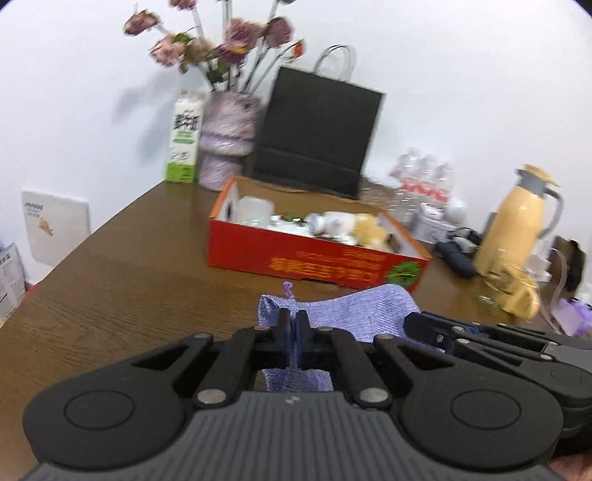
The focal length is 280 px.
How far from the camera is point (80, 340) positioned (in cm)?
19.7

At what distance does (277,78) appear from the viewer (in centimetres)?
52.8

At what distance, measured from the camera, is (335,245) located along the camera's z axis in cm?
35.5

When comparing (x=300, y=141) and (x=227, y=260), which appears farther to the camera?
(x=300, y=141)

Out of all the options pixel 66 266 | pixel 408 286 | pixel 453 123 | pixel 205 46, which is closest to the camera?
pixel 66 266

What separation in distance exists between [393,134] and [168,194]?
0.596 m

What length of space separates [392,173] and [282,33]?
1.562 feet

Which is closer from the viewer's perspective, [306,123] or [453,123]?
[306,123]

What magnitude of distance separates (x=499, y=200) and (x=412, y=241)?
624mm

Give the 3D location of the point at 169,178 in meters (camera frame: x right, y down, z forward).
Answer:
(-0.311, -0.174, 0.626)

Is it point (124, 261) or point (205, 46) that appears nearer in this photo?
point (124, 261)

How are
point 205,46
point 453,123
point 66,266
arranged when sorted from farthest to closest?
1. point 453,123
2. point 205,46
3. point 66,266

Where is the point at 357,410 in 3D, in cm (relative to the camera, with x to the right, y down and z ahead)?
(1.4, 3.7, 5.3)

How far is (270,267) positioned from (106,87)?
0.767 meters

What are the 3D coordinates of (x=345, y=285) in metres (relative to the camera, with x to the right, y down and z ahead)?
(0.074, 0.055, 0.393)

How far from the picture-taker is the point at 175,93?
24.29 inches

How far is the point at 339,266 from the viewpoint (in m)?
0.373

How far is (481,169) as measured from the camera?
71.4 centimetres

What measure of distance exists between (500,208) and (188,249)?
2.285ft

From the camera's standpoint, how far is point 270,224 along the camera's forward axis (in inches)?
18.55

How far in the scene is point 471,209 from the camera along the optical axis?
2.550ft

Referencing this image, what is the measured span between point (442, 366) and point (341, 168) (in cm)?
59.3

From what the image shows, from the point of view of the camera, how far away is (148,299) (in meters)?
0.278
